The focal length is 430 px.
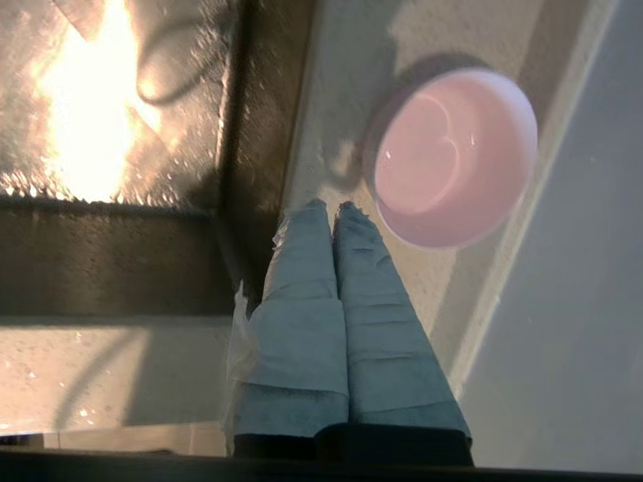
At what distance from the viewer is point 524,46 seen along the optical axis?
1.045 feet

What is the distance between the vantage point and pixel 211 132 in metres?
0.483

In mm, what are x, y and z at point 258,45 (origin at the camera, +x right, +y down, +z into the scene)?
(-57, -174, 381)

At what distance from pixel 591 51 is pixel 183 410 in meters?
0.400

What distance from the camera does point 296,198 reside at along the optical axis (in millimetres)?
318

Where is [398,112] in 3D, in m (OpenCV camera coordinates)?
(0.048, -0.083, 0.282)

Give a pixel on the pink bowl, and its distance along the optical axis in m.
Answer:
(448, 155), 0.340 m

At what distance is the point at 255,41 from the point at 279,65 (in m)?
0.084

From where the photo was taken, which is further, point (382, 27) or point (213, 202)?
point (213, 202)

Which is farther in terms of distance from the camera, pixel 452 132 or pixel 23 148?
pixel 23 148

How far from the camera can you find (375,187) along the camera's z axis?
0.296 meters

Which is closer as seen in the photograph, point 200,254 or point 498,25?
point 498,25

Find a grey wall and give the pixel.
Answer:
(626, 267)

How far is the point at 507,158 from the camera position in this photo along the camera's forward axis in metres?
0.316

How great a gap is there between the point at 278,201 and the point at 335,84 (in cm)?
9.1

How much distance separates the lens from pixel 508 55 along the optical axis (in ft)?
1.050

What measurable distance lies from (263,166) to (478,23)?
18.8cm

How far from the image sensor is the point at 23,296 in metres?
0.319

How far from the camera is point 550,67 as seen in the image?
31.0 cm
